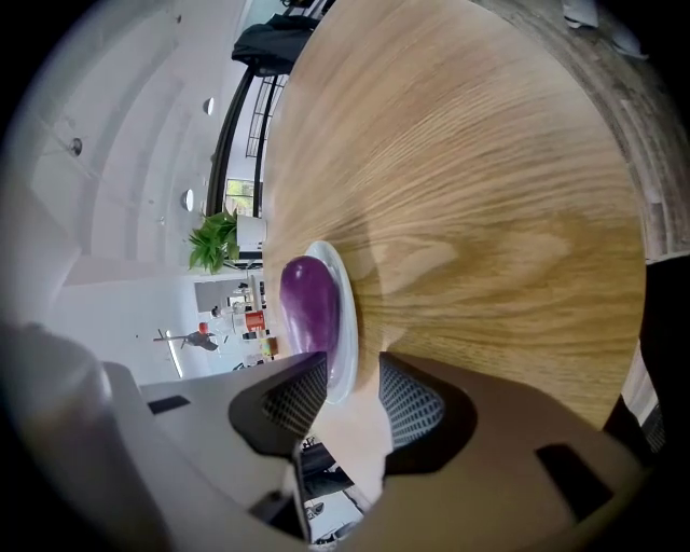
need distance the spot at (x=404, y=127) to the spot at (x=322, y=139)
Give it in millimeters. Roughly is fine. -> 121
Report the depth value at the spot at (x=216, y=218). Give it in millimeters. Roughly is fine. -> 390
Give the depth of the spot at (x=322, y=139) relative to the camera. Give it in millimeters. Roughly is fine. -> 153
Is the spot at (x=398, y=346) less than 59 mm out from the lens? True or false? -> false
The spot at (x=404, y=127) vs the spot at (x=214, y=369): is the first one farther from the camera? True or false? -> false
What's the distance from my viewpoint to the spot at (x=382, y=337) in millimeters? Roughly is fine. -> 101
